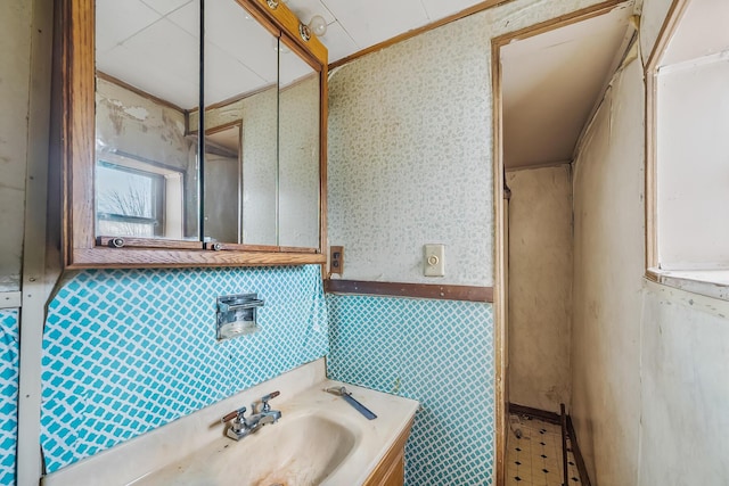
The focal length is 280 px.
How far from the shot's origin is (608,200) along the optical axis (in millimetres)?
1165

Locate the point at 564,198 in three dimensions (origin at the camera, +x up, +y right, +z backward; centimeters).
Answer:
(36, 161, -226)

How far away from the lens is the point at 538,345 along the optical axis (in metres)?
2.33

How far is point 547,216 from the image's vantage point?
7.66 feet

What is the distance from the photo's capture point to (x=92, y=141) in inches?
20.6

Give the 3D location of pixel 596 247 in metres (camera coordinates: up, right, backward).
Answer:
(-0.02, 1.16, -1.41)

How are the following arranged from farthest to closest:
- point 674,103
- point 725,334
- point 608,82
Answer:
point 608,82, point 674,103, point 725,334

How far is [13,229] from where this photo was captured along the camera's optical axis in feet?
1.69

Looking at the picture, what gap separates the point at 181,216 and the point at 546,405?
286cm

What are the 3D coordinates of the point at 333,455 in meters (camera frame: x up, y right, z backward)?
(-0.68, -0.10, -0.89)

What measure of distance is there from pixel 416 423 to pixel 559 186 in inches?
85.9

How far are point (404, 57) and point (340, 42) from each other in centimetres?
28

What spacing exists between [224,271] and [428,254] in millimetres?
692

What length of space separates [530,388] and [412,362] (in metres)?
1.93

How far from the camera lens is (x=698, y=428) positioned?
1.67ft

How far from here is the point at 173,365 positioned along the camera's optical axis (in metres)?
0.74

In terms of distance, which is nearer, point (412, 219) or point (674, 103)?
point (674, 103)

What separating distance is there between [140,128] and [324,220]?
0.63m

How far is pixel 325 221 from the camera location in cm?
114

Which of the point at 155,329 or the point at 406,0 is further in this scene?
the point at 406,0

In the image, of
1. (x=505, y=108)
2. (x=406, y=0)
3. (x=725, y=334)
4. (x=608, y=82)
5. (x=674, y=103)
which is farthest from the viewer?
(x=505, y=108)

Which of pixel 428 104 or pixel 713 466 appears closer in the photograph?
pixel 713 466

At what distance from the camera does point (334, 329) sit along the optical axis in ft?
4.04
